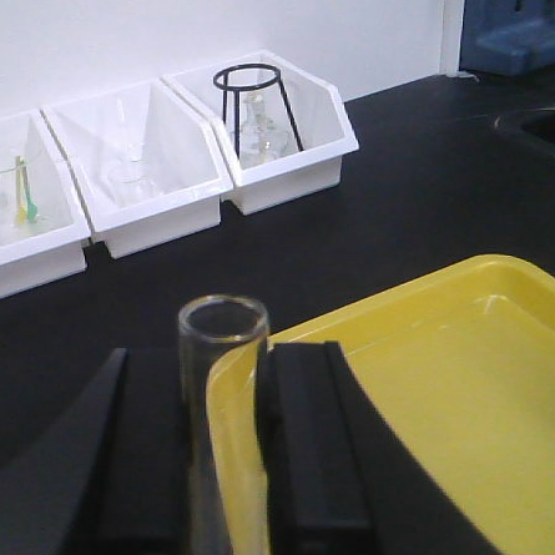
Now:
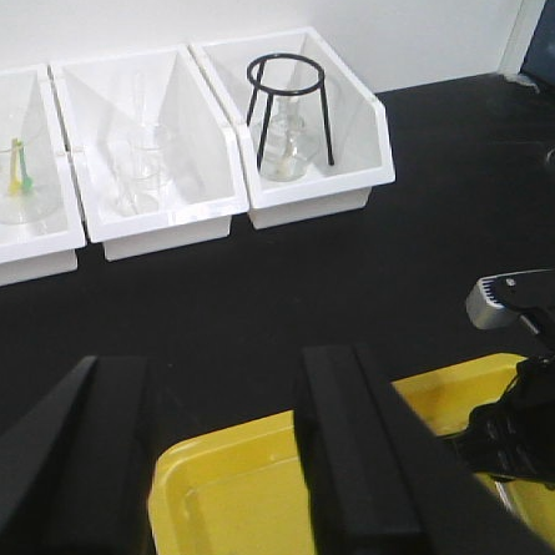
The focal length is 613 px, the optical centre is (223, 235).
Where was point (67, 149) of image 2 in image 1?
[65, 158]
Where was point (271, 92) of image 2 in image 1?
[237, 90]
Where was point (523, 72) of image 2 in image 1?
[461, 69]
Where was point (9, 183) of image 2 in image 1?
[16, 213]
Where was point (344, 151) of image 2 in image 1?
[311, 138]
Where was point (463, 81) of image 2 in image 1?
[410, 84]
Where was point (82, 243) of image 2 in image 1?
[88, 234]
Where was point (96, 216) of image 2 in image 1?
[97, 209]
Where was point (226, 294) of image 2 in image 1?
[225, 266]
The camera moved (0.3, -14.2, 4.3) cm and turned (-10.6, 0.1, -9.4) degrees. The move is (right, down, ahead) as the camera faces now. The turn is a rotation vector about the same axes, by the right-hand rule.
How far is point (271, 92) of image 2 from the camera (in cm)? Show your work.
In image 1: (237, 90)
Lens distortion: small
Corrected for the turn = (237, 90) rotated by (10.6, -0.1, 9.4) degrees = (271, -32)
Disparity in y = -32 - 92 = -124 px
Pixels from centre = -32 - 235 = -267 px
Depth = (focal length * move down - pixels from centre * move ahead) / disparity = (613 * (-14.2) - (-267) * 4.3) / (-124) = (-8704.6 - (-1148.1)) / (-124) = -7556.5 / (-124) = 60.9 cm
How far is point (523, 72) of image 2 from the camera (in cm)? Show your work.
In image 1: (461, 69)
Lens distortion: small
Corrected for the turn = (461, 69) rotated by (10.6, -0.1, 9.4) degrees = (510, -15)
Disparity in y = -15 - 72 = -87 px
Pixels from centre = -15 - 235 = -250 px
Depth = (focal length * move down - pixels from centre * move ahead) / disparity = (613 * (-14.2) - (-250) * 4.3) / (-87) = (-8704.6 - (-1075)) / (-87) = -7629.6 / (-87) = 87.7 cm
